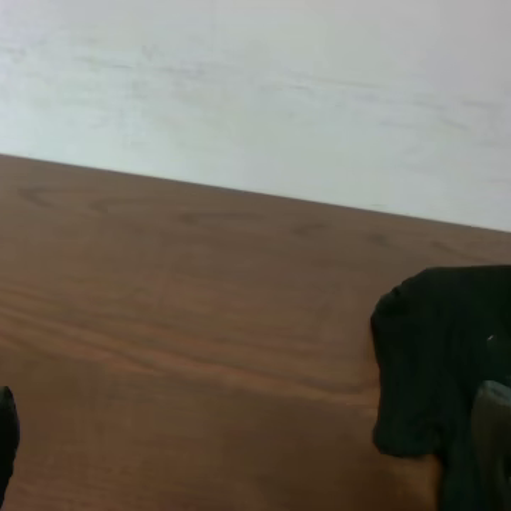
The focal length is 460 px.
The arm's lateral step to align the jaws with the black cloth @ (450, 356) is 14.4 centimetres to the right.
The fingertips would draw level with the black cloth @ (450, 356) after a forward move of 18.8 centimetres.
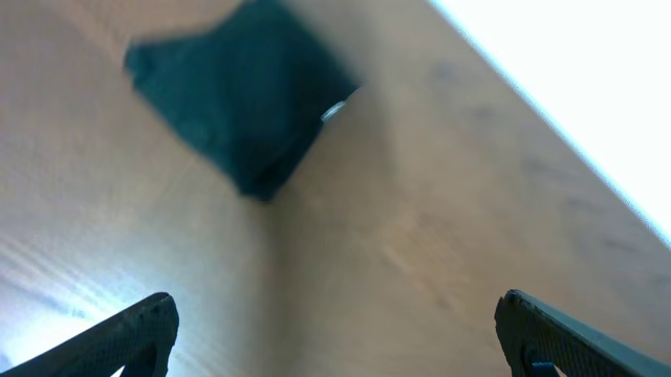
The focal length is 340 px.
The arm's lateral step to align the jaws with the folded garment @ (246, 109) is 8.4 centimetres to the left.
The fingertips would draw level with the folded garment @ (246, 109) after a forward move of 24.6 centimetres.
